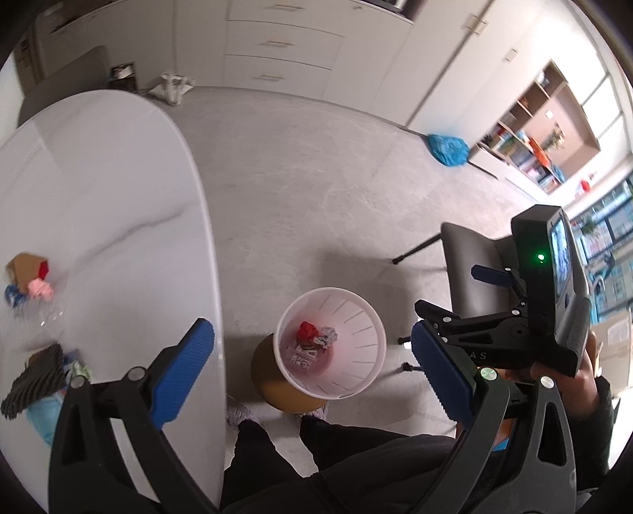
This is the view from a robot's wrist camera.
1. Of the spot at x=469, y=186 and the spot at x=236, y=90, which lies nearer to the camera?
The spot at x=236, y=90
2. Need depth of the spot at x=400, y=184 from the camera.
5 feet
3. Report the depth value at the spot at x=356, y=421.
3 feet
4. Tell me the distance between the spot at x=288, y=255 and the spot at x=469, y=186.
6 feet
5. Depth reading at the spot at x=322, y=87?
5 feet
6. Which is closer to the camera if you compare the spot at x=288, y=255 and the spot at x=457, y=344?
The spot at x=457, y=344
